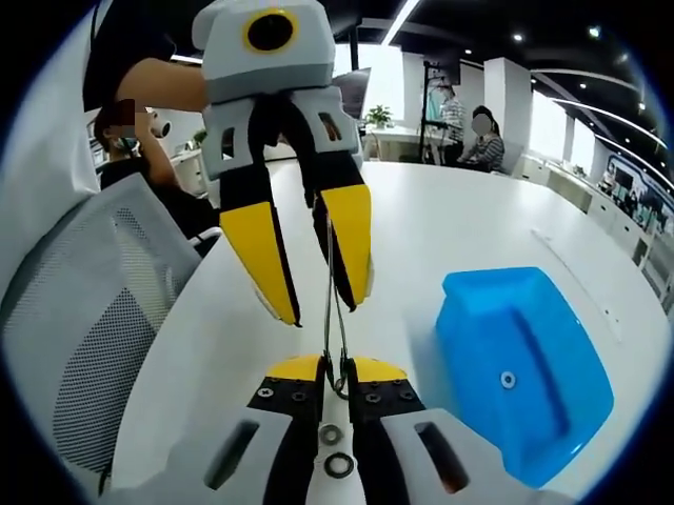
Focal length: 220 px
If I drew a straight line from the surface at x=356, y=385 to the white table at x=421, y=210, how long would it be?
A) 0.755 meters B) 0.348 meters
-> B)
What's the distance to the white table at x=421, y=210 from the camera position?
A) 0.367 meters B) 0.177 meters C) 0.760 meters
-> A)
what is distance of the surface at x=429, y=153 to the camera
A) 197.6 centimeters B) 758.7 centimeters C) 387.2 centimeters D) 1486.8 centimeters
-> A)
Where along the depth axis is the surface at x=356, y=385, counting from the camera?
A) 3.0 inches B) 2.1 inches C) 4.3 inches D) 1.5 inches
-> A)
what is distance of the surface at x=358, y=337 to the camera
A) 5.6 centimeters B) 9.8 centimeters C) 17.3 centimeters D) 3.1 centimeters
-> C)
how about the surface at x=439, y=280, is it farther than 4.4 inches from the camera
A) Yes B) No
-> A)
